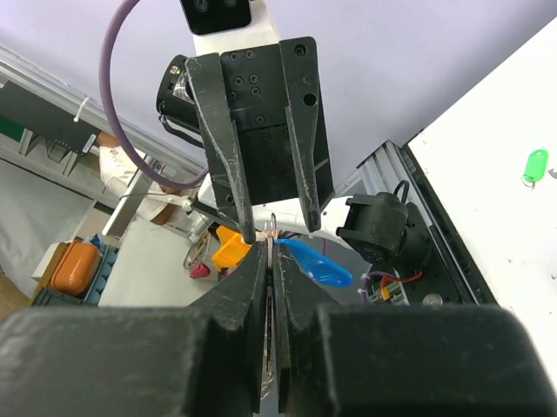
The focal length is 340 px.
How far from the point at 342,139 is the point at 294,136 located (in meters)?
0.562

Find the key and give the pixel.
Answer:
(273, 233)

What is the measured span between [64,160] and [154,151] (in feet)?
7.746

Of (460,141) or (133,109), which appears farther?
(133,109)

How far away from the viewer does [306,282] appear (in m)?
0.097

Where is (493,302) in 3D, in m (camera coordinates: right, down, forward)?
(0.265, 0.117, 0.416)

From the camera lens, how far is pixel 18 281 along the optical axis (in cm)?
220.7

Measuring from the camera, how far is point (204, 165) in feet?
2.553

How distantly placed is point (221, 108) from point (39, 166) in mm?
2964

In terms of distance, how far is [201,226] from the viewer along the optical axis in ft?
4.821

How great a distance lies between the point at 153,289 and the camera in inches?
99.74

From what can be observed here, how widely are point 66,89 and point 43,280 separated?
188.7 centimetres

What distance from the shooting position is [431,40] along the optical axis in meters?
0.588

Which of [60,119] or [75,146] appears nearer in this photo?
[60,119]

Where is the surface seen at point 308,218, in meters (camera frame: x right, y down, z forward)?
(0.015, 0.005, 0.162)

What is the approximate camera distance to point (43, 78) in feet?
1.997

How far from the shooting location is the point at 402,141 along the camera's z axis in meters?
0.730

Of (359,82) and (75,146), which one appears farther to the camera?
(75,146)
